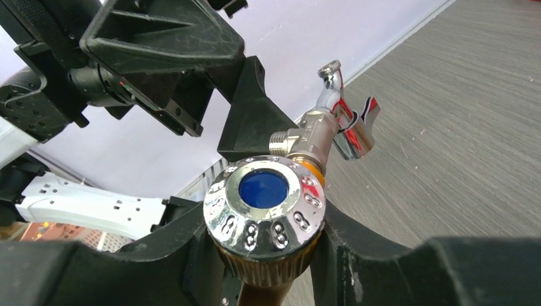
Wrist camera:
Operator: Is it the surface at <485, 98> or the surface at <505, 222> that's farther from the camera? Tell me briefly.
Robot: The surface at <485, 98>, by depth.
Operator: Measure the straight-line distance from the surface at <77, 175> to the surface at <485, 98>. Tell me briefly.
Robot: approx 84.0 cm
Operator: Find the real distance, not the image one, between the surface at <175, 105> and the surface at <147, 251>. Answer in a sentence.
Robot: I'd say 15.6 cm.
